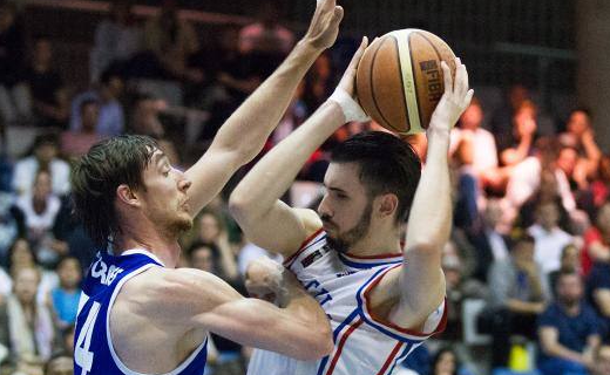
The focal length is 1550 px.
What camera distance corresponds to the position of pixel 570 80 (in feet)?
60.0

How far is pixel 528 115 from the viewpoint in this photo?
15.0 metres

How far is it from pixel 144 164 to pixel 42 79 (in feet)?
32.6

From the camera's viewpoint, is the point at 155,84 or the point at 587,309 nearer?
the point at 587,309

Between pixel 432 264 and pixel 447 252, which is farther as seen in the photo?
pixel 447 252

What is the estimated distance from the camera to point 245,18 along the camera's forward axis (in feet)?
60.1

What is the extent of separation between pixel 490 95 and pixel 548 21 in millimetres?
2665

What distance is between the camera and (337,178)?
175 inches

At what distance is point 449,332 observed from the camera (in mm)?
11919

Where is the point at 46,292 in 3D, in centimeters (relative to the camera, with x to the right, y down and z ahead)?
(-174, 71, 1036)

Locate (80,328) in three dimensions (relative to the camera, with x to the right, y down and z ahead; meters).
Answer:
(-0.63, 0.40, 4.33)

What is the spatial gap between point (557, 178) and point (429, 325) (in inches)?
379

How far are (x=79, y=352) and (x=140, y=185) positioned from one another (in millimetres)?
497

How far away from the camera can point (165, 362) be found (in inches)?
164

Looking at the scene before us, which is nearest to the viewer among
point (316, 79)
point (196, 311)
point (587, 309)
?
point (196, 311)

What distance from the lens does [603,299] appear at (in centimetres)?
1221

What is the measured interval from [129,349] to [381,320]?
2.38 feet

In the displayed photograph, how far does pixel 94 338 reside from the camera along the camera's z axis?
4.22 metres

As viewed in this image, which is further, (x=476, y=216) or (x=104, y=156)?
(x=476, y=216)

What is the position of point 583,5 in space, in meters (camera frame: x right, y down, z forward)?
(3.12, -2.04, 17.44)

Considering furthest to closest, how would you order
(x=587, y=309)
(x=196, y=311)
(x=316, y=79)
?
(x=316, y=79) > (x=587, y=309) > (x=196, y=311)

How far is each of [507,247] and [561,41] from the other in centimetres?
676

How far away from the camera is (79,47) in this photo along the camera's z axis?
55.3 feet
